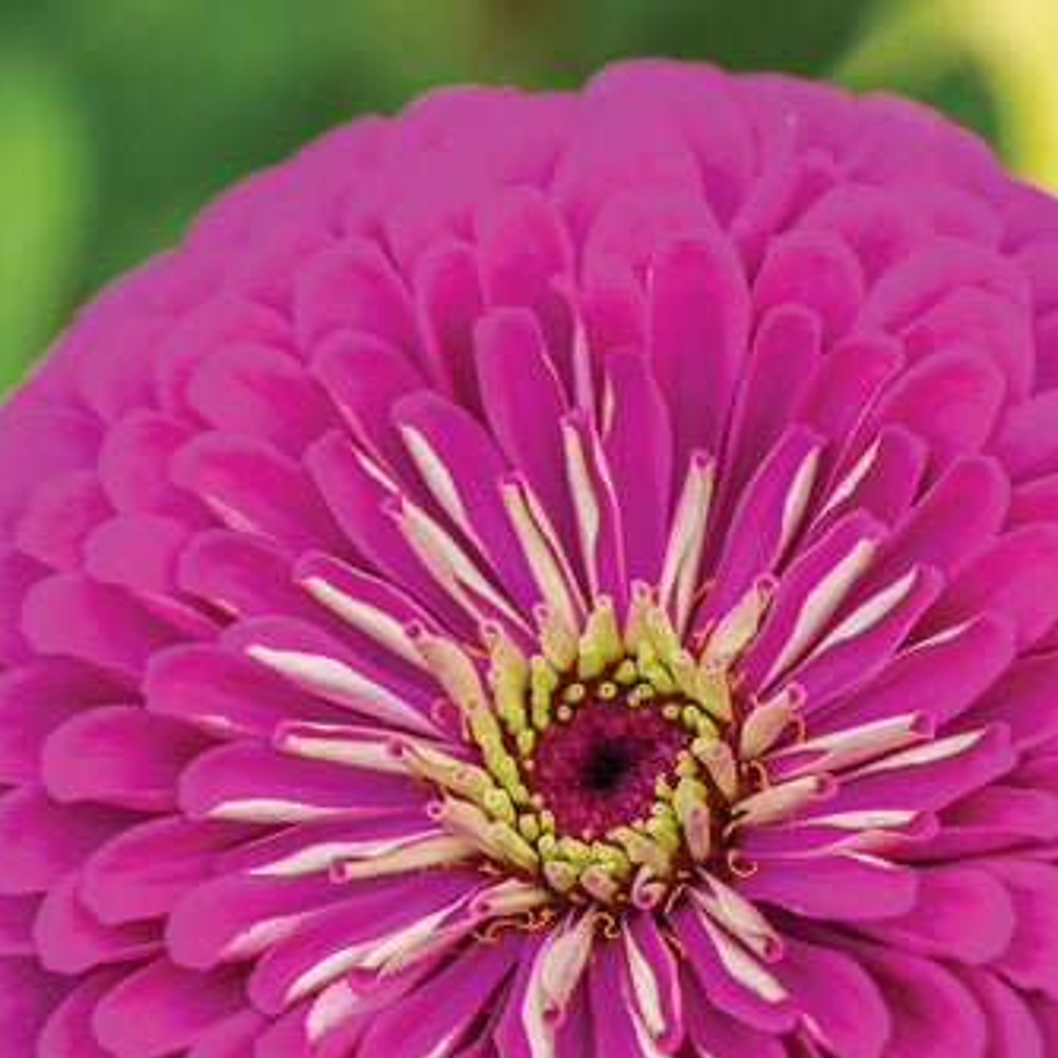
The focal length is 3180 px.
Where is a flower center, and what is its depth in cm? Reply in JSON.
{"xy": [593, 749], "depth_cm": 23.5}
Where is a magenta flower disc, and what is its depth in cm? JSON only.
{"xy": [628, 837], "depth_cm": 22.5}
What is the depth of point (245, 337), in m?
0.220
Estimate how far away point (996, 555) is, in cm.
20.8
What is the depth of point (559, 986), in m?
0.213
